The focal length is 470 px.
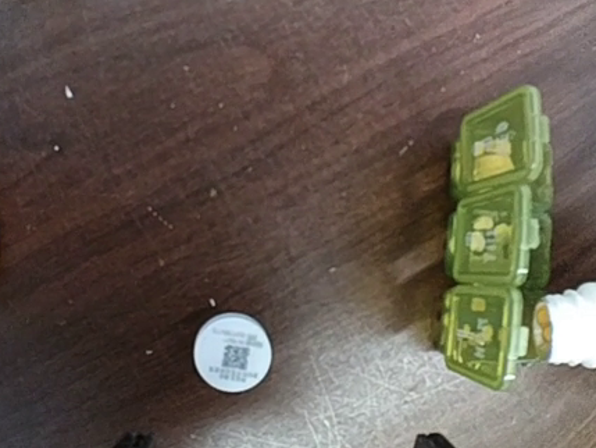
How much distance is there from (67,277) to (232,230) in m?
0.062

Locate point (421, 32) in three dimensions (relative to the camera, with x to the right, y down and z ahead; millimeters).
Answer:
(53, -81, 183)

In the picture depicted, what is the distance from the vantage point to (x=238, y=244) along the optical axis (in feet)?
0.533

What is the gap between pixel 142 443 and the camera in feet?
0.287

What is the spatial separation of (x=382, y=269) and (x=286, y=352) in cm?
4.6

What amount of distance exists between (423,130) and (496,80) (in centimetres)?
4.7

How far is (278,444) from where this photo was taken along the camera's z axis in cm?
15.9

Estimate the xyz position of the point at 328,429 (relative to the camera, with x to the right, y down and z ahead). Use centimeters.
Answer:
(1.2, 7.6, 16.3)

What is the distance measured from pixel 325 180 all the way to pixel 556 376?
0.137m

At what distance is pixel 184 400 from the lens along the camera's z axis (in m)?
0.155

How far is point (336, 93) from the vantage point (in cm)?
17.4

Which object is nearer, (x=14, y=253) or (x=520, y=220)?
(x=520, y=220)

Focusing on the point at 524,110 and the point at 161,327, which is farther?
the point at 161,327

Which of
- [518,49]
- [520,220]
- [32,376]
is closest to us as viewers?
[520,220]

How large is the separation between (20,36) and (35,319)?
0.360 feet

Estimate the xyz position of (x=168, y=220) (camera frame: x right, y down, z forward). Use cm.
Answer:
(-4.5, -0.1, 15.9)

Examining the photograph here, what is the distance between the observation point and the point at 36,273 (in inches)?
5.85

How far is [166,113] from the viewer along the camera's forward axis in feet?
0.530

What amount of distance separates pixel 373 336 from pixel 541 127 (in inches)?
3.71

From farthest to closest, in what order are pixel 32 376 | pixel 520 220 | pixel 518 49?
1. pixel 518 49
2. pixel 32 376
3. pixel 520 220

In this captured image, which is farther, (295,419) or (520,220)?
(295,419)

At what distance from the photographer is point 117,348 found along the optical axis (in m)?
0.152

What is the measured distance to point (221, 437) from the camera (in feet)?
0.511
